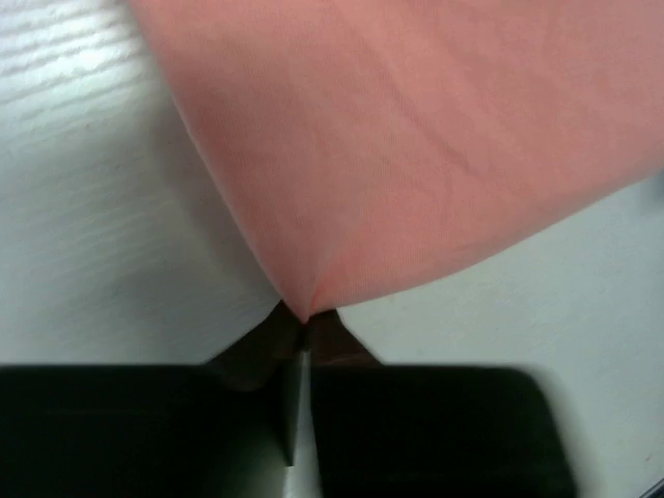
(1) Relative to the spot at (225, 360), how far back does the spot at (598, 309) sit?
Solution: ~5.8 in
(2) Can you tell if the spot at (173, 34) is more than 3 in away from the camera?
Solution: Yes
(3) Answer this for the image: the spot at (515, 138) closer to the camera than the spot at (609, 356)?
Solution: Yes
